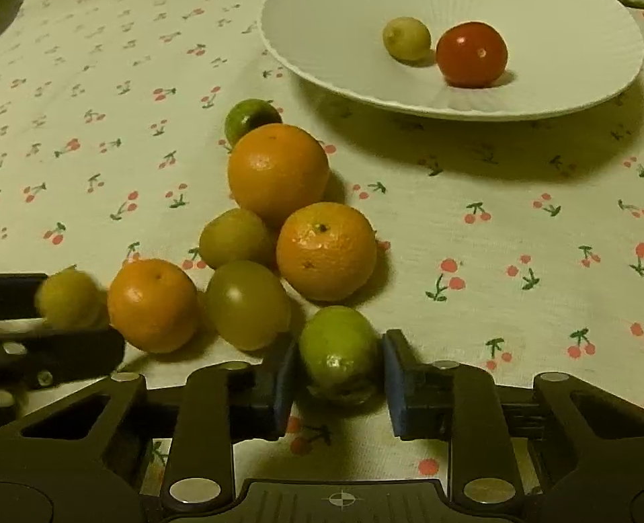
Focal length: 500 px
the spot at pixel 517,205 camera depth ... 19.8 cm
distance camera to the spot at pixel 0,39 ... 38.7 cm
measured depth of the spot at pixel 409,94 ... 22.8 cm
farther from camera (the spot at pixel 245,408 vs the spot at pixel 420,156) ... the spot at pixel 420,156
